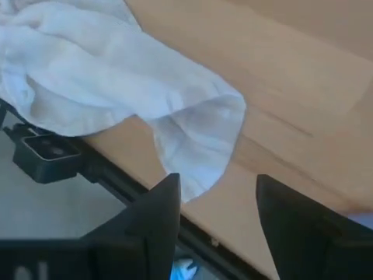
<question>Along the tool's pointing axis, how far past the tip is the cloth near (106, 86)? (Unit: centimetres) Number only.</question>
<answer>11.4</answer>
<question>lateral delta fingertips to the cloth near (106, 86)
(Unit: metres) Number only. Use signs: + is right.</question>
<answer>-0.087</answer>
